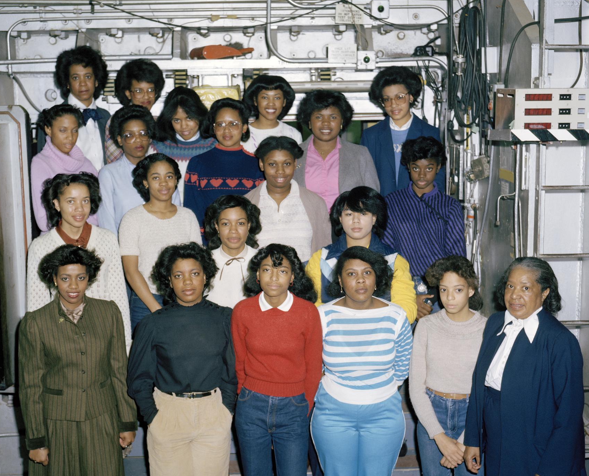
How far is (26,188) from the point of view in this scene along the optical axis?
3.80 meters

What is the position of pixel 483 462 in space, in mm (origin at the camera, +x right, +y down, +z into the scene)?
(1044, 1240, 3546)

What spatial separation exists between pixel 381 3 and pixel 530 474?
11.5ft

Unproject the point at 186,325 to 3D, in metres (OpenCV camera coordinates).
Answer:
(-0.53, 0.43, 3.13)

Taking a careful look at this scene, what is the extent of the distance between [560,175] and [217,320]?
8.07 feet

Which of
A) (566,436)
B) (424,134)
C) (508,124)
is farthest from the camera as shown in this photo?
(424,134)

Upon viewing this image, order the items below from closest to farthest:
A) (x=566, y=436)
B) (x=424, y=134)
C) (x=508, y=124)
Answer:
(x=566, y=436)
(x=508, y=124)
(x=424, y=134)

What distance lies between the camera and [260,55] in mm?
5131

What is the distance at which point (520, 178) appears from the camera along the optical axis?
3686 millimetres

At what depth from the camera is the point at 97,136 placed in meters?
4.49

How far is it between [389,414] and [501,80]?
231 centimetres

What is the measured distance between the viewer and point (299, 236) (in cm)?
382

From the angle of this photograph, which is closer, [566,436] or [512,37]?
[566,436]

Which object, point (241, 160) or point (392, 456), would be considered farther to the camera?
point (241, 160)

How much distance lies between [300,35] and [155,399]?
3.23 meters

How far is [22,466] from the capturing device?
193 inches

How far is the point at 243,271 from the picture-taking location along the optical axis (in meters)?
3.53

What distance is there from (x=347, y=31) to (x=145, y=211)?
7.97 feet

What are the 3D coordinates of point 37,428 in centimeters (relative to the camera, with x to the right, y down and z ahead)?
(-125, 93, 311)

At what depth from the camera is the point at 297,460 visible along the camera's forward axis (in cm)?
314

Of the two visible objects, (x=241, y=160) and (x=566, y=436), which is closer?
(x=566, y=436)

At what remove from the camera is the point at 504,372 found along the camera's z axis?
9.83ft

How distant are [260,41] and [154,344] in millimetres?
2931
